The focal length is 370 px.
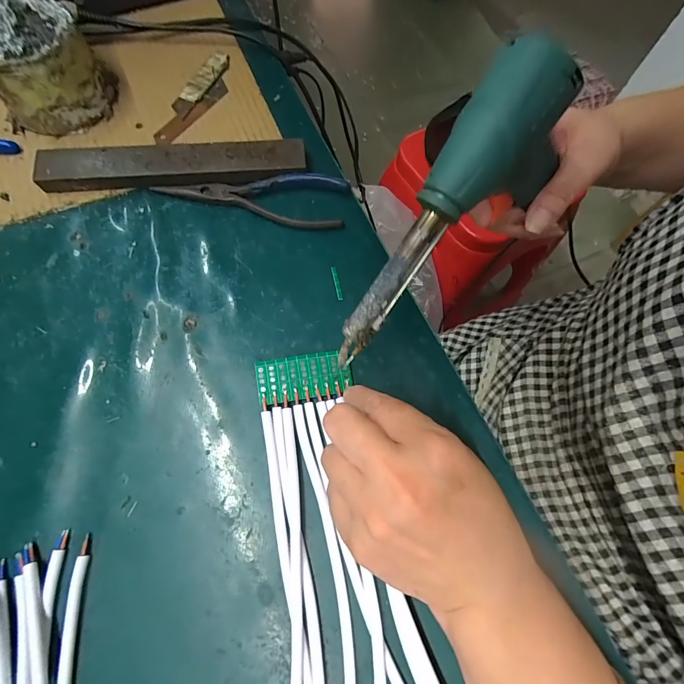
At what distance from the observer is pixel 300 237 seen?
0.297 meters

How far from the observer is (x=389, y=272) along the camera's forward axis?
8.23 inches

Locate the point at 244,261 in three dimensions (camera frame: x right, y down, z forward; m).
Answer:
(-0.076, -0.062, 0.288)

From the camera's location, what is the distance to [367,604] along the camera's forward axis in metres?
0.210

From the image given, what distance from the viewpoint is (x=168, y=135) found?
0.325 m

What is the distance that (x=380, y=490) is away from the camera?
0.548 ft

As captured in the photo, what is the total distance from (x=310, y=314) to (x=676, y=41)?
1.578 m

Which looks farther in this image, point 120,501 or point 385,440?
point 120,501

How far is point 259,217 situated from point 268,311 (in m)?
0.083

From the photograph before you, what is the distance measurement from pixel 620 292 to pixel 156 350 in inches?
11.86

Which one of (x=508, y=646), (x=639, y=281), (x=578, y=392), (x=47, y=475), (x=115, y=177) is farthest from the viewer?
(x=115, y=177)

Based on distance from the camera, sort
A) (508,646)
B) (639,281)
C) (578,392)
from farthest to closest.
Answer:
(578,392), (639,281), (508,646)

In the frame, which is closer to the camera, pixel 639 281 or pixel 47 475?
pixel 639 281

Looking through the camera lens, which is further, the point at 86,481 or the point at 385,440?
the point at 86,481

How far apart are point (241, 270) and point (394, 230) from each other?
409 mm

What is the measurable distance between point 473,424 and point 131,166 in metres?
0.323

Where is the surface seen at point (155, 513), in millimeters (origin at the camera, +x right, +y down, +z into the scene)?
(-112, 104, 224)

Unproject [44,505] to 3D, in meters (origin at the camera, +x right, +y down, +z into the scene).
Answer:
(-0.179, 0.098, 0.223)

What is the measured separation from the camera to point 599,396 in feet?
0.719

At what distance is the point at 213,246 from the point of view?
0.293 meters

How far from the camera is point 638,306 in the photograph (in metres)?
0.202

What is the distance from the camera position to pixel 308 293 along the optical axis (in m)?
0.279

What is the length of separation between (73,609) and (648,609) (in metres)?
0.337
